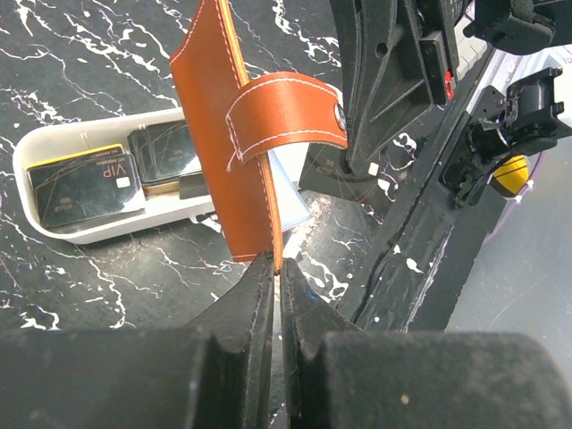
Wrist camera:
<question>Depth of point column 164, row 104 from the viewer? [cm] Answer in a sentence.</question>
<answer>Point column 164, row 104 has a depth from the camera of 45.8 centimetres.</answer>
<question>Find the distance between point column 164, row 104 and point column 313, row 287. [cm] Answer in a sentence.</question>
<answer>The real-world distance between point column 164, row 104 and point column 313, row 287 is approximately 28.4 centimetres.</answer>
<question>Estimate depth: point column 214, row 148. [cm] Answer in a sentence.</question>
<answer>From the lens, point column 214, row 148 is about 14.0 centimetres away.</answer>
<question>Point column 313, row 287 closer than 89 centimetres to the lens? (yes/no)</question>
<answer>Yes</answer>
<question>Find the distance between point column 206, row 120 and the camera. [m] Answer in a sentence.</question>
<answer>The depth of point column 206, row 120 is 0.139 metres.</answer>
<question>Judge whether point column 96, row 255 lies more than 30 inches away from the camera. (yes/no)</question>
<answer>No</answer>
